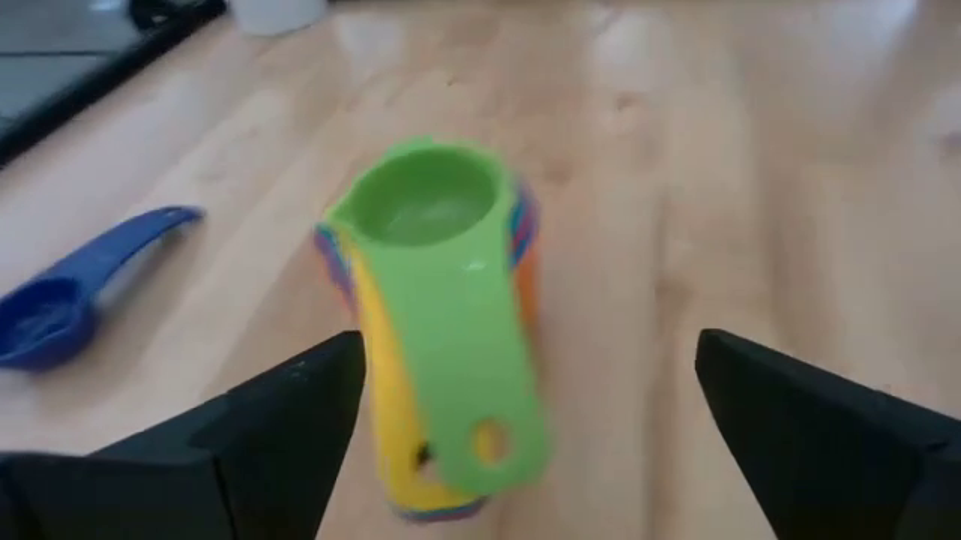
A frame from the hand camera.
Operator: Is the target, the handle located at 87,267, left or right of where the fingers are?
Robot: Left
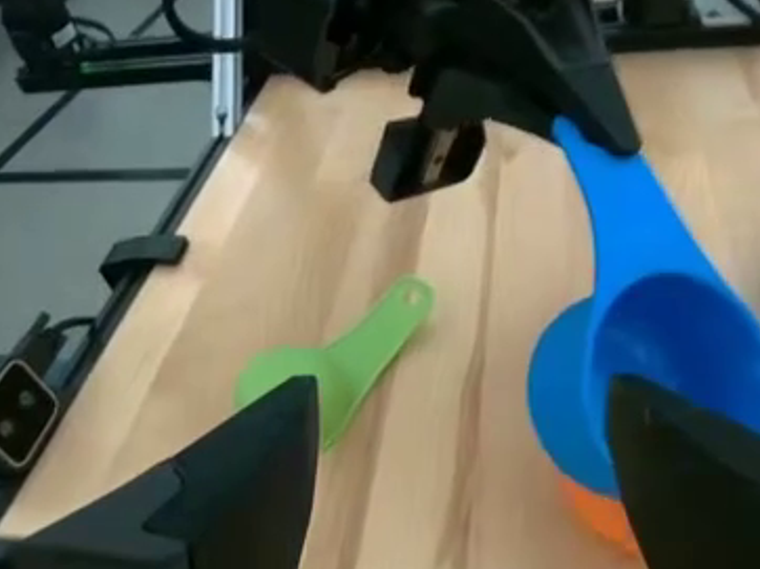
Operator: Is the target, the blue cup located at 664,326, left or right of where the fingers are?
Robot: Right
